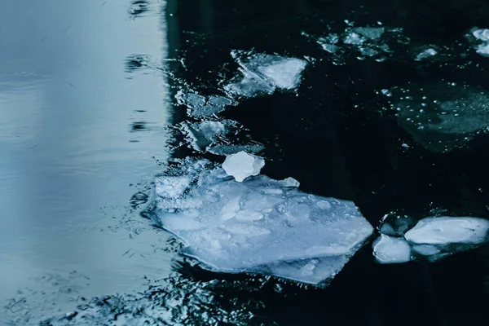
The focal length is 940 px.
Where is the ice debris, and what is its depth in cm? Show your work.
Position in the image: (257, 224)
Opposite edges: (156, 200), (359, 247)
Size in the image = sqrt((359 - 156)**2 + (247 - 200)**2) = 208 px
True size ~ 100.0 cm
Depth = focal length * true size / size in the image = 940 * 100.0 / 208 = 451.9 cm
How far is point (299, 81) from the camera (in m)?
5.620
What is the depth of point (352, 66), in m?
5.805
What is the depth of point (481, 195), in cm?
476.9
